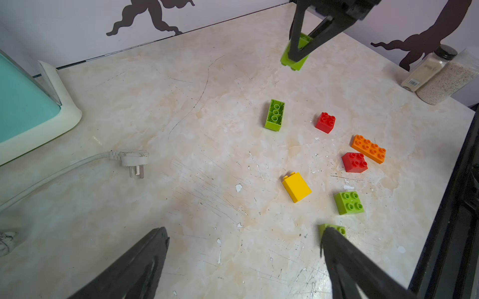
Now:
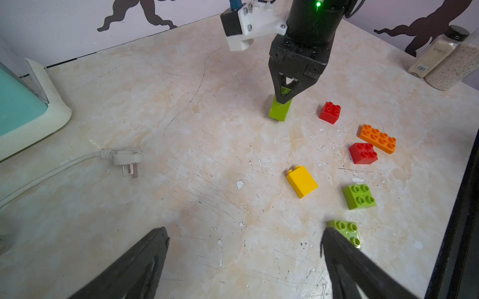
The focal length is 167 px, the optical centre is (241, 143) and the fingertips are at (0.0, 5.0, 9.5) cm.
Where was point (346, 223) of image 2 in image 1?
[336, 227]
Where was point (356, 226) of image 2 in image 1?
[345, 230]
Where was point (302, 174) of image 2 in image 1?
[297, 180]
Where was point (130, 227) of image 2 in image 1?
[136, 225]
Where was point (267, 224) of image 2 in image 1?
[263, 225]
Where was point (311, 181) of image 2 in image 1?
[305, 187]
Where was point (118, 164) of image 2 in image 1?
[126, 165]
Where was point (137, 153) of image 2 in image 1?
[144, 155]
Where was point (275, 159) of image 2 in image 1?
[272, 165]
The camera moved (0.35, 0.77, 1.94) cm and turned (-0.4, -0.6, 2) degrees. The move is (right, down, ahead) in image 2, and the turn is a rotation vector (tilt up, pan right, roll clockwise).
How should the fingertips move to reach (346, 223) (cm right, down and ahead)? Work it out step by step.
In image 1: (336, 227)
Lens distortion: small
Without the rotation = (336, 227) rotated by (0.4, 0.6, -2) degrees = (341, 223)
Disparity in x = 341 - 346 = -5 px, too small to triangulate
Estimated depth: about 23.3 cm
Right of the camera: about 14.7 cm
Down from the camera: about 10.6 cm
Offset = (right, down, depth) - fingertips = (14.7, 10.6, 23.3) - (0.0, 5.0, 9.5) = (14.7, 5.6, 13.8) cm
Would the fingertips close on that exact spot? no
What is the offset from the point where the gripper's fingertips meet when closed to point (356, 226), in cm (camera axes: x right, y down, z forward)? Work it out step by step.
In image 1: (345, 230)
Lens distortion: small
Without the rotation = (345, 230) rotated by (0.4, 0.6, -2) degrees = (350, 225)
Disparity in x = 350 - 356 = -6 px, too small to triangulate
Estimated depth: about 22.8 cm
Right of the camera: about 15.8 cm
Down from the camera: about 10.7 cm
Offset = (right, down, depth) - fingertips = (15.8, 10.7, 22.8) - (0.0, 5.0, 9.5) = (15.8, 5.7, 13.3) cm
Would the fingertips close on that exact spot? no
